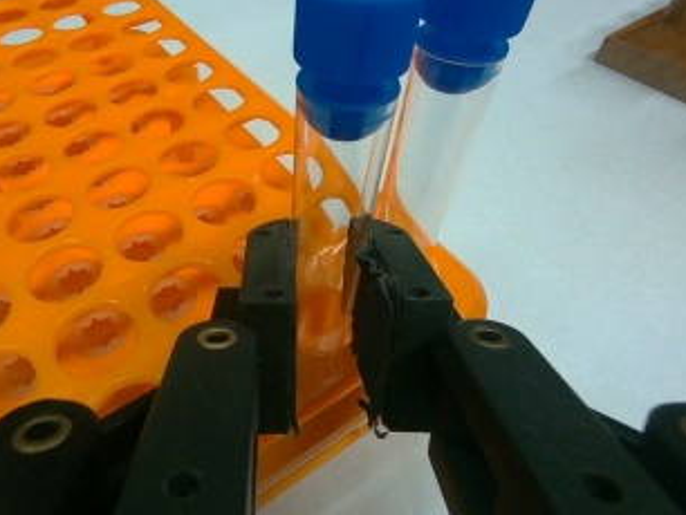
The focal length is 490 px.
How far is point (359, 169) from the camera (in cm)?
6.8
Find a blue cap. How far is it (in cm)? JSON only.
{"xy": [355, 12], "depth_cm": 5.0}
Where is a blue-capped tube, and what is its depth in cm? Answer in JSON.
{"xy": [478, 7], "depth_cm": 5.7}
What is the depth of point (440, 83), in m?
0.066
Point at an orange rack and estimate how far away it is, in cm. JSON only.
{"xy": [75, 144], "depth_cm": 15.7}
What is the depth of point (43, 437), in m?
0.060
